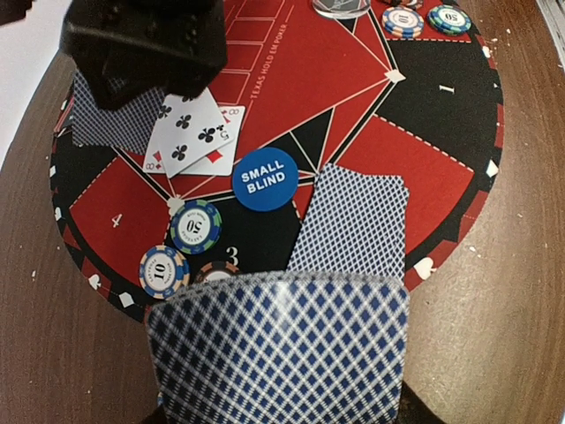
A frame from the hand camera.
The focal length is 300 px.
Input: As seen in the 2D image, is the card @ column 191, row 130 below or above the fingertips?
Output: above
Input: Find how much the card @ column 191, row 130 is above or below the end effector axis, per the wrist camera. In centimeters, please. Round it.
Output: up 6 centimetres
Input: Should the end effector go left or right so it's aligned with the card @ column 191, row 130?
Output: left
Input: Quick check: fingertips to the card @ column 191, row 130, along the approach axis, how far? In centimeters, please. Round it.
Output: 18 centimetres
